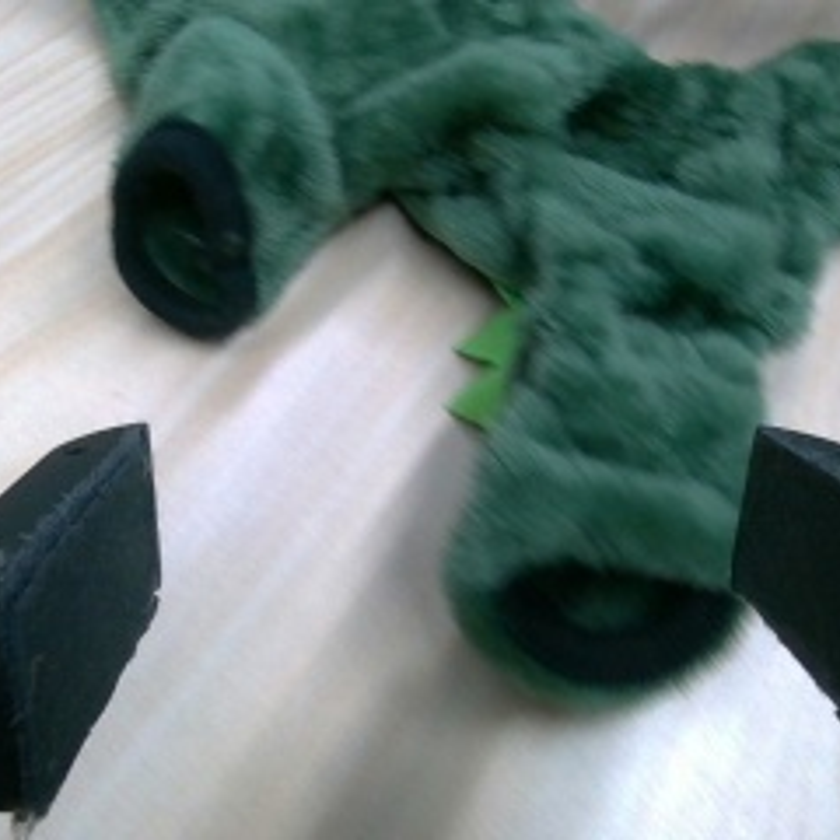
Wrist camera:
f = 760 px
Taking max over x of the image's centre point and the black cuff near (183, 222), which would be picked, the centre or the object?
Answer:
the centre
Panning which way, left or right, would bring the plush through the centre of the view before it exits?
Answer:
right
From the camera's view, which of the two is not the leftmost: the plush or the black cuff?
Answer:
the plush
